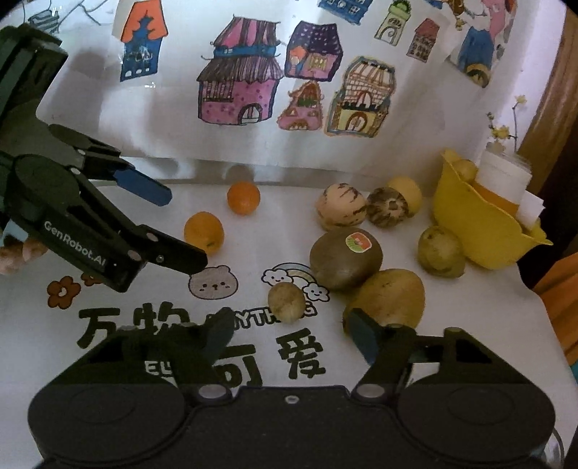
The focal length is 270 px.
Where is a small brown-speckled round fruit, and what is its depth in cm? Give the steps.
Location: (388, 209)
Edges: (374, 190), (396, 224)
Size in pixels = √((396 - 374)² + (224 - 190)²) = 40 px
Physical size ≈ 4.8 cm
Distance from the camera = focal length · physical size / size in pixels = 270 · 4.8 / 40 = 32.4 cm
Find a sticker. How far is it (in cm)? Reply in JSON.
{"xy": [239, 80], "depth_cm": 21.4}
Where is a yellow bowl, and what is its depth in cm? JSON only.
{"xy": [494, 241], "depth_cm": 27.1}
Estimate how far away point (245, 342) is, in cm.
17.3
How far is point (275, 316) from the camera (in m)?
0.188
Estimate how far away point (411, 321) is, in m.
0.174
